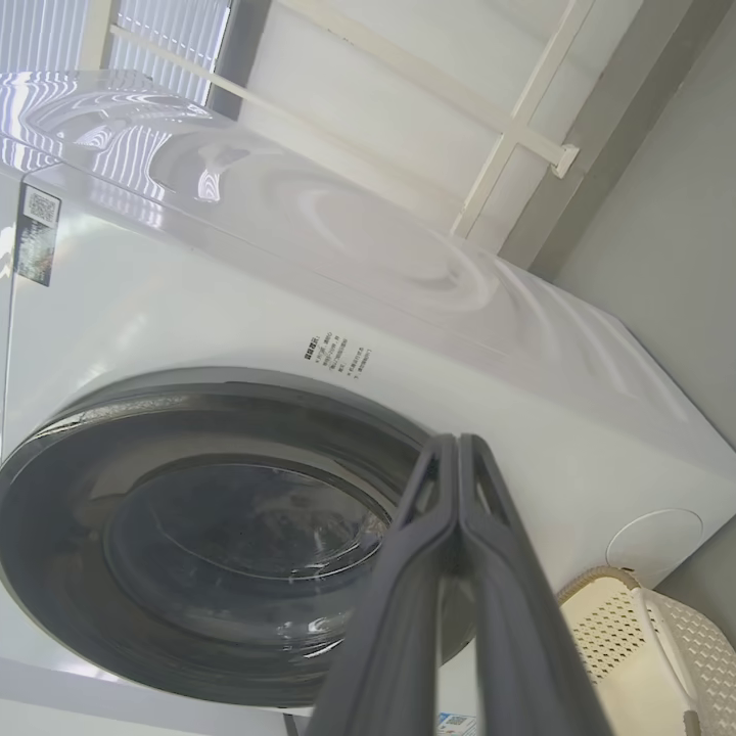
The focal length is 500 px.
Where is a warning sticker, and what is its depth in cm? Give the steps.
Position in the image: (332, 351)
Opposite edges: (309, 340), (365, 366)
Size in pixels = √((365 - 309)² + (366 - 340)²) = 62 px
Real size ≈ 4.5 cm
Depth = focal length × real size / size in pixels = 500 × 4.5 / 62 = 36.3 cm
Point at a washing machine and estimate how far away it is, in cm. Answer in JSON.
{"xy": [173, 338], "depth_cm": 35.8}
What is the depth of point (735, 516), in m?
0.524
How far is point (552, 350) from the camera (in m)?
0.519
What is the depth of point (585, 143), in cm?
102.6
